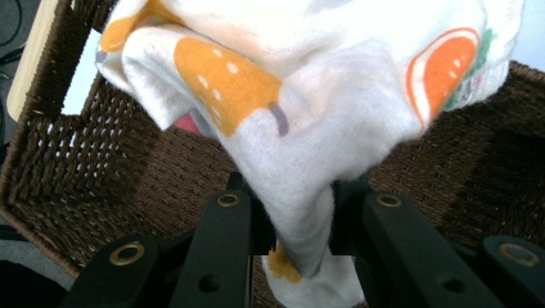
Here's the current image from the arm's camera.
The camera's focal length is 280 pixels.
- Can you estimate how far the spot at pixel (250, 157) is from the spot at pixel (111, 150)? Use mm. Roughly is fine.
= 302
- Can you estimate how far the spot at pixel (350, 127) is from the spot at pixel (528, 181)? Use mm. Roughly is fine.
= 260
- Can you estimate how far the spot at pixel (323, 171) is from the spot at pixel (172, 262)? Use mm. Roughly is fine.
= 43
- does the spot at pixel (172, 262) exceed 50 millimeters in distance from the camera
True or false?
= True.
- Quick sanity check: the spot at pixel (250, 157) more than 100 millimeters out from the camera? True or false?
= False.
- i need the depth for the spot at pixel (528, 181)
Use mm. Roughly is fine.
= 230
